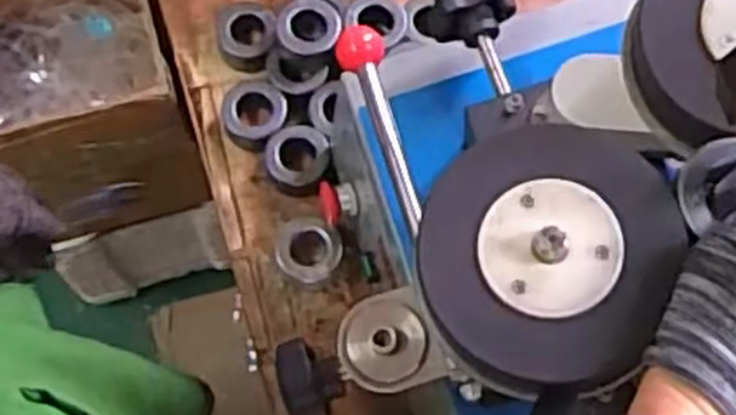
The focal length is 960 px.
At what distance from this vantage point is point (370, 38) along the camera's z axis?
0.635 m

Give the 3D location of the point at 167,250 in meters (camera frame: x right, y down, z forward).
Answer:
(-0.284, 0.061, 1.369)

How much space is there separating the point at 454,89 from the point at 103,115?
381 mm

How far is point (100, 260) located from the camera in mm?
1331

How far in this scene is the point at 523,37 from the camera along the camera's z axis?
2.519 feet

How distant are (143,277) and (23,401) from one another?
0.922 m

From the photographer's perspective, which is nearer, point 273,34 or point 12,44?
point 273,34

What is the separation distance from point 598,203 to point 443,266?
8.4 cm

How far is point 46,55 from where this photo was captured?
1205 mm

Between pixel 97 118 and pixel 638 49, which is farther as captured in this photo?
pixel 97 118

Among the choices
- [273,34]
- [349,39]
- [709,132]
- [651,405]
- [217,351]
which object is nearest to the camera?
[651,405]

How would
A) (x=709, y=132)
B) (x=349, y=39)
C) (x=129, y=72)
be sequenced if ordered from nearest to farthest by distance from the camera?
1. (x=709, y=132)
2. (x=349, y=39)
3. (x=129, y=72)

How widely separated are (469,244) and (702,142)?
0.134m

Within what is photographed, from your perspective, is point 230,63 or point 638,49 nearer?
point 638,49

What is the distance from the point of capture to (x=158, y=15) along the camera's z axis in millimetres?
1006

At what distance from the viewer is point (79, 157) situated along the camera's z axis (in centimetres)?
100.6

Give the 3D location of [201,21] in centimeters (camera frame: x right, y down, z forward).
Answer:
(-16.9, -18.9, 98.3)

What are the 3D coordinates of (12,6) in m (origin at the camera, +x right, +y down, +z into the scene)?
(-0.446, -0.252, 1.213)

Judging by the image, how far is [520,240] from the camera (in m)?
0.483

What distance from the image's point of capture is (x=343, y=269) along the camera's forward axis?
0.900m

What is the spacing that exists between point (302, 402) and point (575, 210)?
23.3 cm

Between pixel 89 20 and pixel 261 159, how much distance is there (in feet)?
1.504

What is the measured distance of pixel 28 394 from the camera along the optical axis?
551 millimetres
